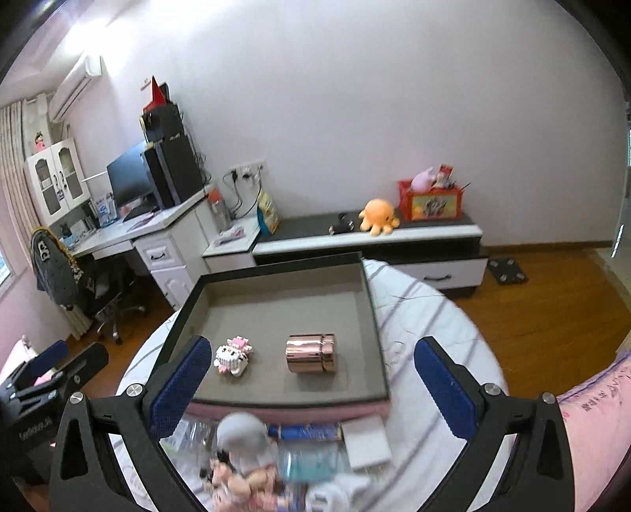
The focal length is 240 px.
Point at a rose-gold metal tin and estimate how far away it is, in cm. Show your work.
Position in the image: (310, 352)
Edges: (285, 354), (335, 352)
Apparent size = √((335 − 285)² + (354 − 352)²) = 50 px
True size ≈ 5.3 cm
Distance = focal length × true size ÷ apparent size = 240 × 5.3 ÷ 50 = 25.4 cm
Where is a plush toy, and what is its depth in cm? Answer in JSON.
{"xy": [245, 437], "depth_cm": 17.1}
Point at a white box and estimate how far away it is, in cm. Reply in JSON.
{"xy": [364, 441], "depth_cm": 18.0}
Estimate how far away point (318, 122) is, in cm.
112.3
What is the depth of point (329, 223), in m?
1.308
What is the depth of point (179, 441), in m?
0.210
